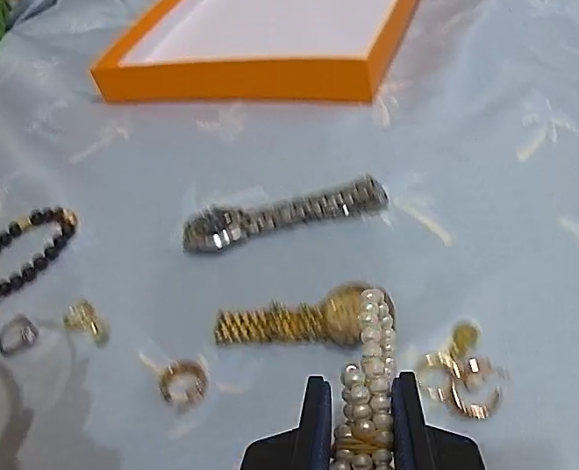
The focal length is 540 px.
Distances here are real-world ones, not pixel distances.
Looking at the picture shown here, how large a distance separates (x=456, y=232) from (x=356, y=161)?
0.228ft

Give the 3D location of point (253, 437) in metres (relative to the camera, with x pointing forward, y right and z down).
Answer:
(0.171, -0.013, 0.067)

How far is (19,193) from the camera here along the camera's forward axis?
31.9 cm

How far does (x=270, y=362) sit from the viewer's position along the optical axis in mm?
191

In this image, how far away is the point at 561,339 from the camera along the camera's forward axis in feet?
0.56

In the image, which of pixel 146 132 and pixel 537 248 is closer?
pixel 537 248

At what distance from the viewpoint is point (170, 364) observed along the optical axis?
0.20 m

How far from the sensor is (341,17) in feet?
1.29

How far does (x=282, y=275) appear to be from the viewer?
0.22 meters

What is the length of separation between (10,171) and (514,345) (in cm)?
33.2

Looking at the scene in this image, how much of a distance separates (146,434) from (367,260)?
0.357 feet

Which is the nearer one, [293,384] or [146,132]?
[293,384]

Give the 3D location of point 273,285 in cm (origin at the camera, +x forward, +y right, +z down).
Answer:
(21.8, -0.7, 2.0)

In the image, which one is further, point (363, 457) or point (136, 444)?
point (136, 444)

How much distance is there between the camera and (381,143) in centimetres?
27.2

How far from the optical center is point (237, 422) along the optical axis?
17.6 cm

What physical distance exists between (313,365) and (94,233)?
0.474ft
